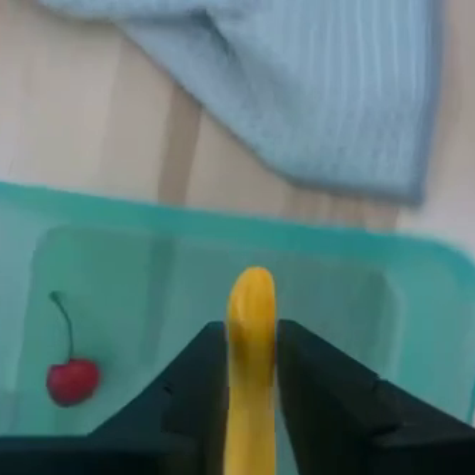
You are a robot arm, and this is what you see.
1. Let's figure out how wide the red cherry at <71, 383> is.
0.024 meters
